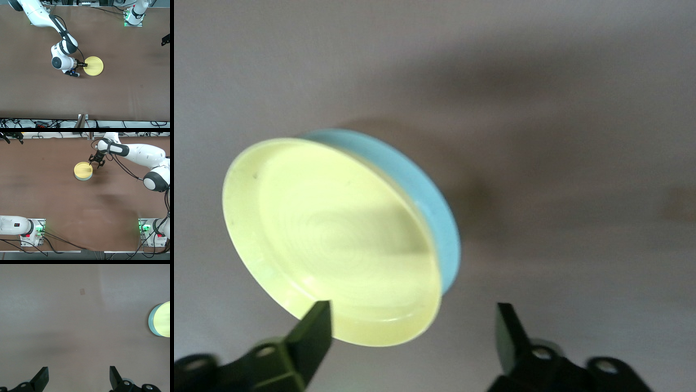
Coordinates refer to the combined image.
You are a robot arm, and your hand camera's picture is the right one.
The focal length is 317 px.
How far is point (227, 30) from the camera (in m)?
0.229
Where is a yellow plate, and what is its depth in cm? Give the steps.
Pixel: (329, 236)
Opposite edges: (244, 151), (423, 330)
Span in pixels = √((423 - 244)² + (330 - 151)²) = 253 px
Actual span ≈ 18.0 cm
Distance from the camera = focal length × actual span / span in pixels = 317 × 18.0 / 253 = 22.6 cm
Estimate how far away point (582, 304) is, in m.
0.234
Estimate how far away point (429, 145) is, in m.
0.218
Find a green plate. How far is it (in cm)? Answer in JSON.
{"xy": [431, 200], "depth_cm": 20.5}
